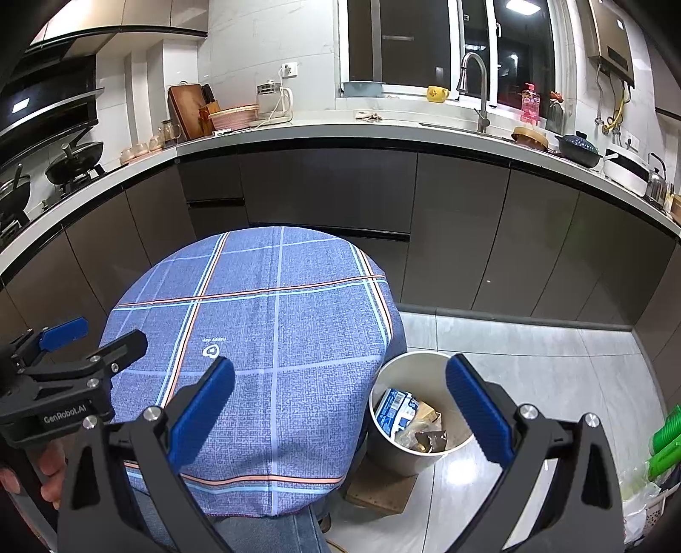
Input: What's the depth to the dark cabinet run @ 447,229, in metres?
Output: about 0.898 m
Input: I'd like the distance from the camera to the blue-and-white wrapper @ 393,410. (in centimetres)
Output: about 44.7 cm
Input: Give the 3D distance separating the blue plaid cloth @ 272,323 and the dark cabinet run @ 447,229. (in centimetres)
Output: about 75.7 cm
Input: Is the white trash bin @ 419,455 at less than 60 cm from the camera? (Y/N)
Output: Y
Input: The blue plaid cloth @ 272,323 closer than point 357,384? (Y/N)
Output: N
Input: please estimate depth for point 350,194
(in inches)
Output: about 35.6 in
